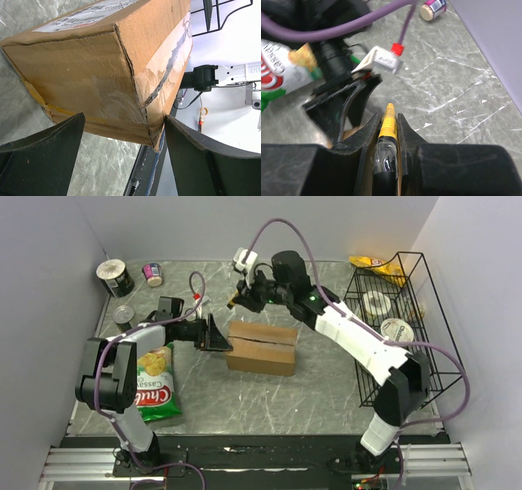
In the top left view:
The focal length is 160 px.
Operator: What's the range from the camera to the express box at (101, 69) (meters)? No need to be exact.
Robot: Somewhere near 0.11 m.
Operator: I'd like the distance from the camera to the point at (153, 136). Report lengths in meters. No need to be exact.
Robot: I'd estimate 0.14 m.
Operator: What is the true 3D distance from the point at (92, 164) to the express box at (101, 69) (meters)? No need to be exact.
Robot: Roughly 0.20 m.
